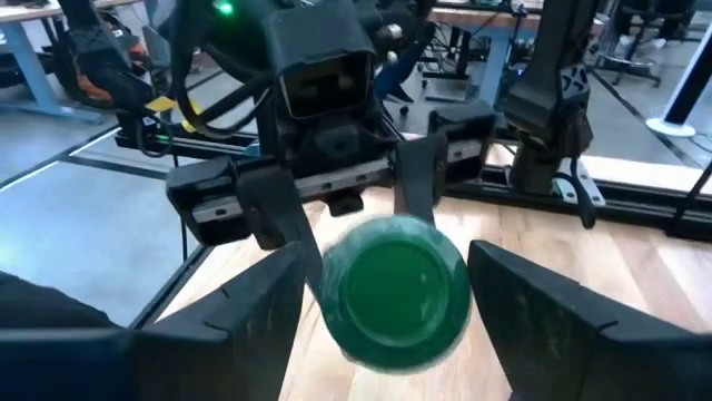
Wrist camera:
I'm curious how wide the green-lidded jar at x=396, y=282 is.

It's about 40 millimeters across.

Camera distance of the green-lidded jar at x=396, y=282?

Roughly 96 millimeters from the viewpoint.

